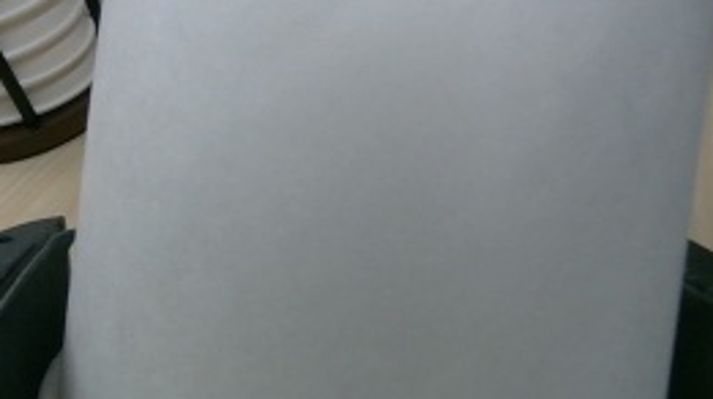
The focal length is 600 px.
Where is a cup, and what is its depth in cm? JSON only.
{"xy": [381, 187], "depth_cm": 5.0}
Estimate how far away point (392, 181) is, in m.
0.050
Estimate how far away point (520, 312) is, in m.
0.054
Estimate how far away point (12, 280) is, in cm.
7.7
